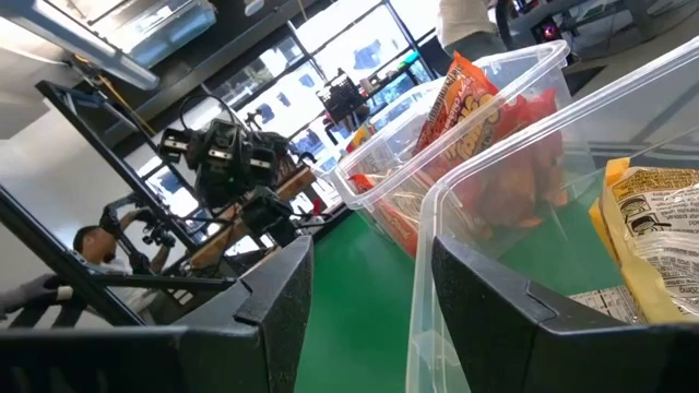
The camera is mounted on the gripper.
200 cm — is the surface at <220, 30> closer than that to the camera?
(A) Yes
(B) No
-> (B) No
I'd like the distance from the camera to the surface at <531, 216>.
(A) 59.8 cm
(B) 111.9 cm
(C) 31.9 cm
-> (C) 31.9 cm
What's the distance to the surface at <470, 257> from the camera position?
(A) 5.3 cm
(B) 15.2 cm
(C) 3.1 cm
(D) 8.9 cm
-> (D) 8.9 cm
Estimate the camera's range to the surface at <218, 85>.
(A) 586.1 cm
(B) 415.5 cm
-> (B) 415.5 cm
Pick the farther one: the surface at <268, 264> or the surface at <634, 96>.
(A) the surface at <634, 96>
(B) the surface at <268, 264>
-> (A) the surface at <634, 96>
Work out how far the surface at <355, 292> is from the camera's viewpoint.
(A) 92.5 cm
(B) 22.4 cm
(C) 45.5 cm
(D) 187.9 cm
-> (C) 45.5 cm
